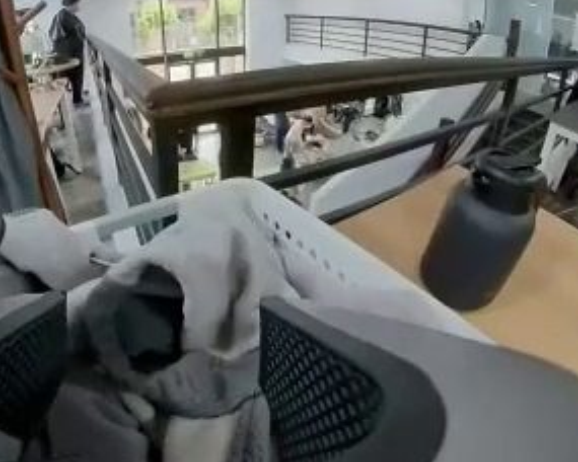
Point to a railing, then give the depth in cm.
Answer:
(315,96), 57.5 cm

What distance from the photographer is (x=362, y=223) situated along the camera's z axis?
2.050 feet

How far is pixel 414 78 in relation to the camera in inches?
28.63

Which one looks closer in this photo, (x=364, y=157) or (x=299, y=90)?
(x=299, y=90)

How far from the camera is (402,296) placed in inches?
9.20

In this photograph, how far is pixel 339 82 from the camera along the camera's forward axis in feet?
1.945

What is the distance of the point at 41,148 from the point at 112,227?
0.516 m

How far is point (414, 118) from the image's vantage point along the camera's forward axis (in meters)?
3.277

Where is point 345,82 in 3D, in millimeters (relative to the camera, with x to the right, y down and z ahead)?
(130, -287, 602)

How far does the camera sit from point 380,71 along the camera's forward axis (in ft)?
2.156

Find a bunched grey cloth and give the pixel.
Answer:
(177, 335)

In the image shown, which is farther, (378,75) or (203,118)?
(378,75)

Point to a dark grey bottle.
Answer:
(489, 223)

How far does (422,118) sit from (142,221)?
3.668 meters

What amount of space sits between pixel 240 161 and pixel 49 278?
0.469m

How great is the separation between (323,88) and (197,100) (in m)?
0.258

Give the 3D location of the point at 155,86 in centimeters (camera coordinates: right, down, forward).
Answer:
(-20.0, -22.7, 41.5)

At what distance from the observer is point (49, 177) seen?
22.67 inches

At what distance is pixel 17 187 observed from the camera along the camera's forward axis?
0.485m
